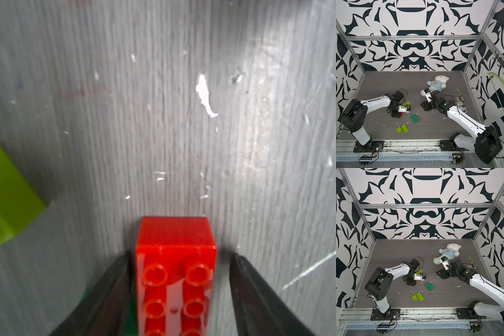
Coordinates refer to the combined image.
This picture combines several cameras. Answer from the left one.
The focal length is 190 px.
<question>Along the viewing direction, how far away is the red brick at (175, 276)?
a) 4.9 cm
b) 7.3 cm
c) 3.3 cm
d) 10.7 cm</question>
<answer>b</answer>
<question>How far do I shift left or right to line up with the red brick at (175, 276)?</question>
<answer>0.1 cm left.</answer>
